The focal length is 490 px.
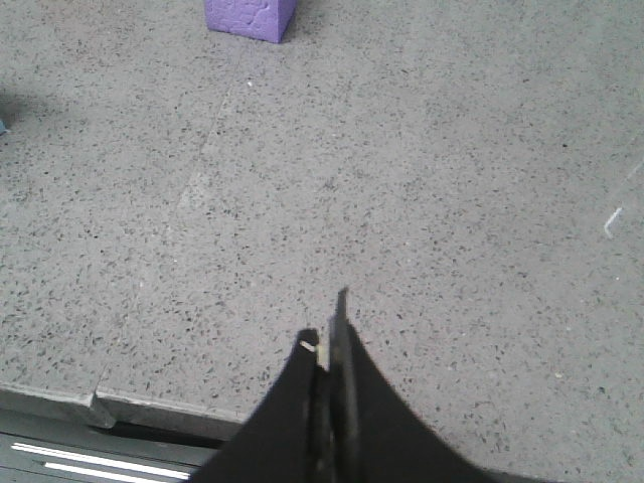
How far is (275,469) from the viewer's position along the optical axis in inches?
2.52

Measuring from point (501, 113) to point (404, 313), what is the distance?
0.19 metres

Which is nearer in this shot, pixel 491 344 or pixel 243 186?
pixel 491 344

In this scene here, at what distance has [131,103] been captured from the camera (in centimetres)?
33.8

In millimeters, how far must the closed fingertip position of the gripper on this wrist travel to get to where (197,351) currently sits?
138

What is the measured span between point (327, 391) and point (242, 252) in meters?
0.18

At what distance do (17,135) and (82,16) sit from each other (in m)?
0.14

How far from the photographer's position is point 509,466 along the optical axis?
21.7 cm

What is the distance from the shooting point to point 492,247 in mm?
288

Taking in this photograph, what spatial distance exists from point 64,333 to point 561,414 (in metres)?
0.24

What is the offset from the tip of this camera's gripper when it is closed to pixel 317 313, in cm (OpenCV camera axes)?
(-0.4, 1.1, 13.8)

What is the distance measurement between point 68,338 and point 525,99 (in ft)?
1.11

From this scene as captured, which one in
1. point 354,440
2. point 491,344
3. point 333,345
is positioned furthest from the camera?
point 491,344

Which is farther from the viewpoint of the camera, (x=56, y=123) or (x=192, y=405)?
(x=56, y=123)

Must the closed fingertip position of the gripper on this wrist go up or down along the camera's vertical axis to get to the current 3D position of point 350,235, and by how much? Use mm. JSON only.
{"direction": "up", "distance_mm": 28}

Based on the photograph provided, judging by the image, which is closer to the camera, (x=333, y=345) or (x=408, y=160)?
(x=333, y=345)

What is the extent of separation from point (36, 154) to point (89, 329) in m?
0.13

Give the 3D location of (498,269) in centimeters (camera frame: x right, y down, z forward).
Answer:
(10.1, 2.2, 27.8)

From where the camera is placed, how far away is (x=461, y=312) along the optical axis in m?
0.26

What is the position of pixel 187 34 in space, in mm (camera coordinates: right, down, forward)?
(-102, -152, 389)

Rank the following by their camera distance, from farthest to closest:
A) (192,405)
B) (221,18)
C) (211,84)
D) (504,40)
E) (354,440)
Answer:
(504,40) > (221,18) > (211,84) > (192,405) > (354,440)

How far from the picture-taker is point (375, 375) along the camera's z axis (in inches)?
3.52

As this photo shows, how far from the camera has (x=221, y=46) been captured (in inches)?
15.11

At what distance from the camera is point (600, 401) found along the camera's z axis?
0.779 feet

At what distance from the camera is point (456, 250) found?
284 millimetres

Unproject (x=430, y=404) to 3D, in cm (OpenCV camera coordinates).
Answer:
(5.2, 8.1, 23.1)

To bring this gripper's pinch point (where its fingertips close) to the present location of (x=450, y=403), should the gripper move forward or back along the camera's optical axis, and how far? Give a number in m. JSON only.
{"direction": "forward", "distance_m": 0.115}
